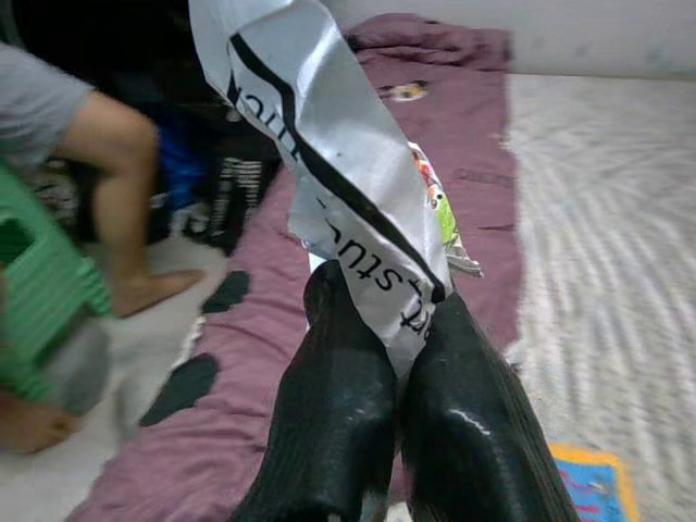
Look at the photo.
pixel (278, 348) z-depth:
47 centimeters
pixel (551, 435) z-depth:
44 centimeters
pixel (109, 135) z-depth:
87 centimeters
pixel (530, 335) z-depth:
53 centimeters
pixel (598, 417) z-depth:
45 centimeters
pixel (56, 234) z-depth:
91 centimeters
